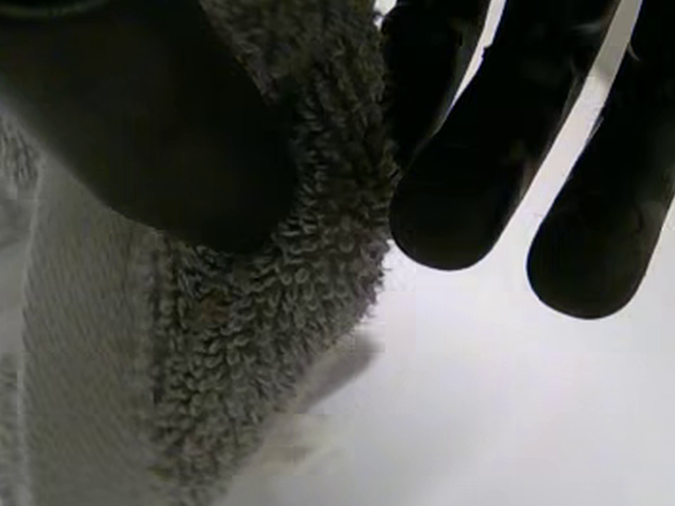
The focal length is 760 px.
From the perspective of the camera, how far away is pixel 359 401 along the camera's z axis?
0.340 m

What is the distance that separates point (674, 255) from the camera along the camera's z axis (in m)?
0.577

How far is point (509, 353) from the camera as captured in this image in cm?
40.8

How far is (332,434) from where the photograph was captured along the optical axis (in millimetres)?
323

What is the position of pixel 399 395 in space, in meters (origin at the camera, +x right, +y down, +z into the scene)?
(0.029, 0.068, 0.353)

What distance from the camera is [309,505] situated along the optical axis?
11.68 inches

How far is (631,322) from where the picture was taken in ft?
1.602

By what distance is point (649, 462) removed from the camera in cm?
41.0

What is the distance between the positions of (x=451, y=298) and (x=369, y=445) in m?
0.116

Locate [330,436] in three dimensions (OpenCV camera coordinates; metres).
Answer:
(-0.003, 0.079, 0.321)

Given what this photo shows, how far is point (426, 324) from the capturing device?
0.391 meters
